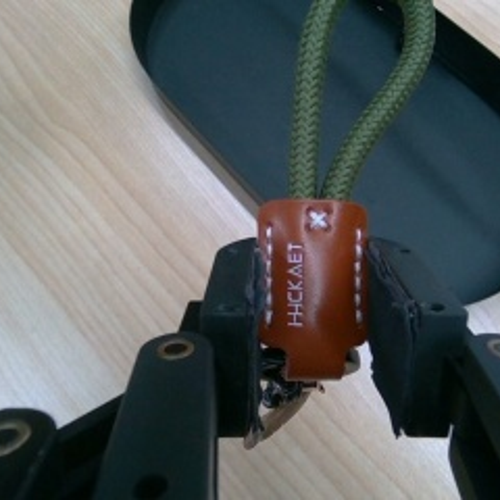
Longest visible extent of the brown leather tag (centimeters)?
Around 3.5 centimeters long.
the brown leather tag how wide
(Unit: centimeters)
Around 2.0 centimeters across.
